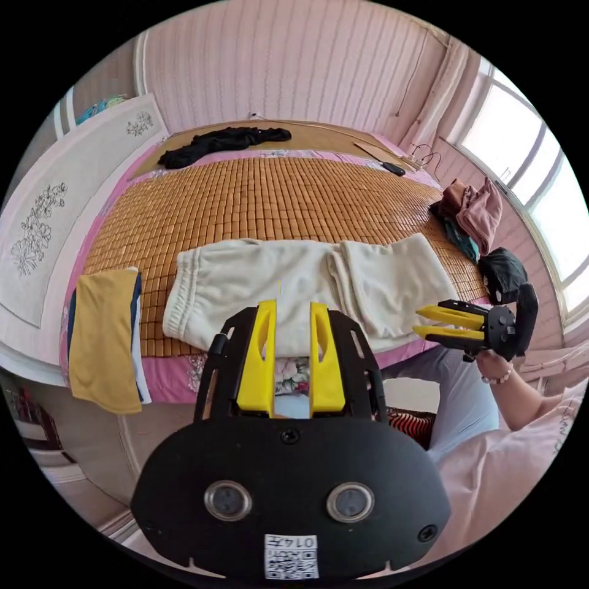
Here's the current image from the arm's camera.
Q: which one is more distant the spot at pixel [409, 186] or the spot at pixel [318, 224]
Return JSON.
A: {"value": "spot at pixel [409, 186]"}
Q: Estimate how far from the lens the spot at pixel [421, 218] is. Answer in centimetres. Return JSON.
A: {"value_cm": 75.7}
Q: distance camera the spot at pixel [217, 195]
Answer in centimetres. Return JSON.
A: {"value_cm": 61.4}
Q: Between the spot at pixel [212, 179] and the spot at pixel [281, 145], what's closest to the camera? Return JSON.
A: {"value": "spot at pixel [212, 179]"}
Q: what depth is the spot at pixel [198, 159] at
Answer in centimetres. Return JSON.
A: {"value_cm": 75.9}
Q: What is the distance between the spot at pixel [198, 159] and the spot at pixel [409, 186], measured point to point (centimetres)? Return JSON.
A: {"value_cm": 143.3}
